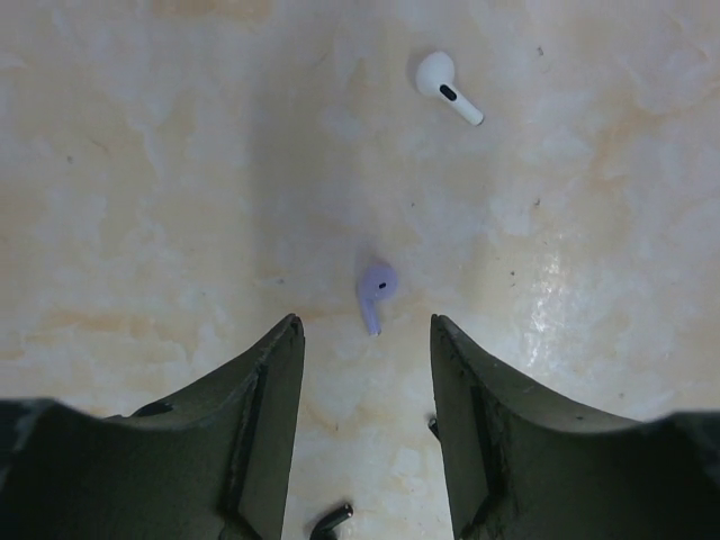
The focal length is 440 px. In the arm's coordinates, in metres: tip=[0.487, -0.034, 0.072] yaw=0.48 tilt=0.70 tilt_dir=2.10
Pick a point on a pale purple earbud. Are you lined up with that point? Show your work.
Pale purple earbud: pixel (376, 295)
Going straight down, the gripper lands at: (374, 294)
Error right in the picture ~ 0.001 m
Error up in the picture ~ 0.000 m
Picture right, in the arm's axes = (cos(yaw), sin(yaw)) = (cos(0.48), sin(0.48)) = (0.887, 0.462)
Picture up, in the arm's axes = (-sin(yaw), cos(yaw)) = (-0.462, 0.887)
Move = error right * picture right + error up * picture up = 0.001 * (0.887, 0.462) + 0.000 * (-0.462, 0.887) = (0.001, 0.000) m
Target = tip + move = (0.487, -0.034) + (0.001, 0.000) = (0.488, -0.034) m
Distance to move = sqrt(0.001**2 + 0.000**2) = 0.001 m
Lined up (within 0.02 m)? 0.001 < 0.02, so yes
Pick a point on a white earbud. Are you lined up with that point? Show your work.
White earbud: pixel (446, 88)
Going straight down, the gripper lands at: (374, 294)
Error right in the picture ~ 0.028 m
Error up in the picture ~ 0.085 m
Picture right, in the arm's axes = (cos(yaw), sin(yaw)) = (cos(0.48), sin(0.48)) = (0.887, 0.462)
Picture up, in the arm's axes = (-sin(yaw), cos(yaw)) = (-0.462, 0.887)
Move = error right * picture right + error up * picture up = 0.028 * (0.887, 0.462) + 0.085 * (-0.462, 0.887) = (-0.014, 0.088) m
Target = tip + move = (0.487, -0.034) + (-0.014, 0.088) = (0.473, 0.054) m
Distance to move = sqrt((-0.014)**2 + 0.088**2) = 0.089 m
Lined up (within 0.02 m)? 0.089 >= 0.02, so no
